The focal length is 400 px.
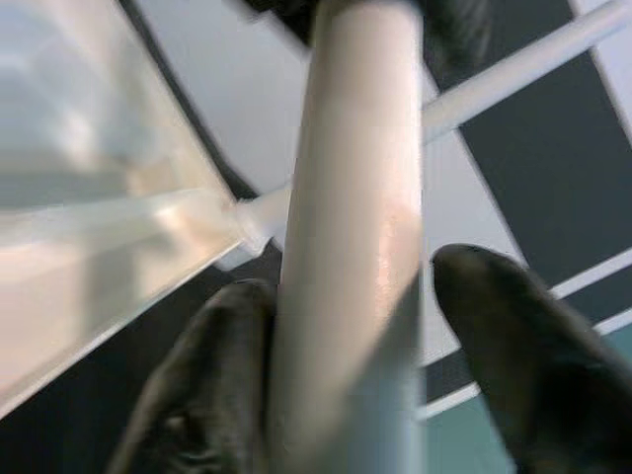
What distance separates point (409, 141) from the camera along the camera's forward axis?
102mm

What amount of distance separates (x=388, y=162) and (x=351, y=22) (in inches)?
1.67

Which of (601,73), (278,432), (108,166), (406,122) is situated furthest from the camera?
(601,73)

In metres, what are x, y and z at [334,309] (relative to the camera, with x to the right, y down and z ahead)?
(0.004, 0.015, 0.079)

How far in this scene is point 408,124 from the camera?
0.338ft

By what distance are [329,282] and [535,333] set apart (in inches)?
1.47

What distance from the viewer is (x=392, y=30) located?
0.354 ft

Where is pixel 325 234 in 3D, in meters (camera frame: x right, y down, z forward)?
(0.002, 0.000, 0.086)

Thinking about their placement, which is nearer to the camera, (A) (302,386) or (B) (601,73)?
(A) (302,386)

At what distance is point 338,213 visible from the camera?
87mm

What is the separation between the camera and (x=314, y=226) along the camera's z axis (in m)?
0.088

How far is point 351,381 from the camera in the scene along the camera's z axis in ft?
0.243

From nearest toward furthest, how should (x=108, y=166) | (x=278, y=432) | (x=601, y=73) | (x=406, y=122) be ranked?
(x=278, y=432), (x=406, y=122), (x=108, y=166), (x=601, y=73)

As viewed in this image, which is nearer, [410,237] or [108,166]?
[410,237]

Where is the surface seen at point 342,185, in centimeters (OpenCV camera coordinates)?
(0.6, -1.1, 9.0)

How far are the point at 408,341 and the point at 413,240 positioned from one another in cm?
2.3

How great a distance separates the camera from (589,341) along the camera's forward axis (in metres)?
0.062

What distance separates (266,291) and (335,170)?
32 mm

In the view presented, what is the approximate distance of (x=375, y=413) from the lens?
0.073 metres

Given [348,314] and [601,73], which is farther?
[601,73]

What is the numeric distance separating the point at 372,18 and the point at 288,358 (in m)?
0.090

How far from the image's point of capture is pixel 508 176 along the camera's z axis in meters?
0.590
